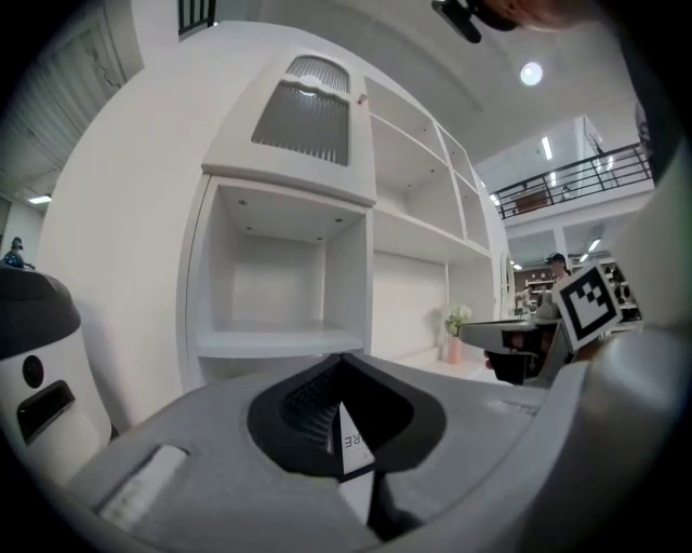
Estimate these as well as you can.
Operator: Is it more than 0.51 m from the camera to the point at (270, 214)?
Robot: no
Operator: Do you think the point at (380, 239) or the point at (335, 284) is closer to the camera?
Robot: the point at (335, 284)
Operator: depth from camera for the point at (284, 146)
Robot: 0.229 m
